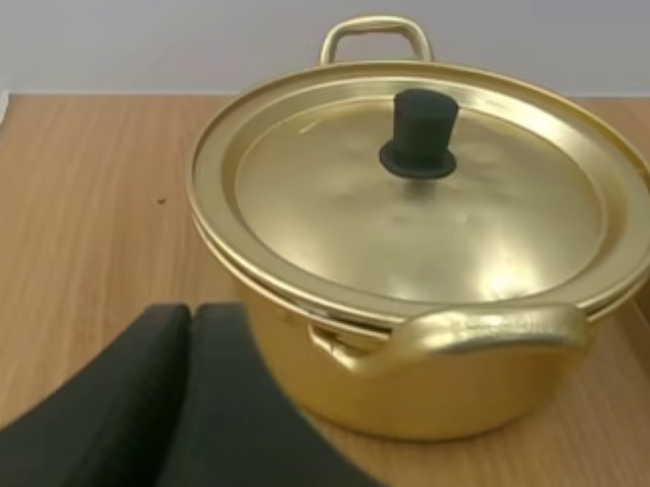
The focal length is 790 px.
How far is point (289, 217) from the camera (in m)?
0.268
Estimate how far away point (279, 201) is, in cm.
27.7
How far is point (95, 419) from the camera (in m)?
0.084
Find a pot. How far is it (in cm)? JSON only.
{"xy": [426, 225], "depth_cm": 25.9}
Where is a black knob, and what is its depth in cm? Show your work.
Position in the image: (418, 154)
Edges: (417, 179), (420, 90)
Span in pixels = √((420 - 417)² + (179 - 90)²) = 89 px
Real span ≈ 3.1 cm
Distance = focal length · real span / span in pixels = 790 · 3.1 / 89 = 27.5 cm
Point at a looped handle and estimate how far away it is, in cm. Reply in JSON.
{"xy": [374, 23], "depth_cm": 36.7}
